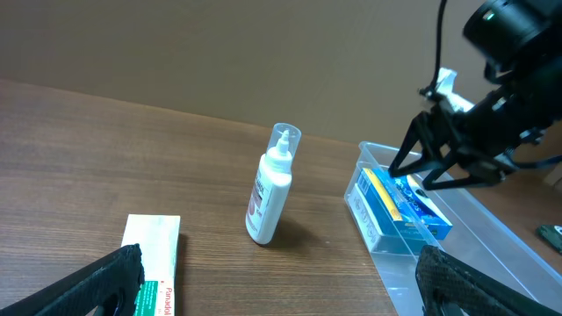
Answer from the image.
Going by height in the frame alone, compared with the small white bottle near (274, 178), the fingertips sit lower.
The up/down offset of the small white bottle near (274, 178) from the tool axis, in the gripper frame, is 3in down.
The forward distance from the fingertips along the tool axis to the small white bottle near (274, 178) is 7in.
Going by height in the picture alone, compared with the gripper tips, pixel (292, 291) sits lower.
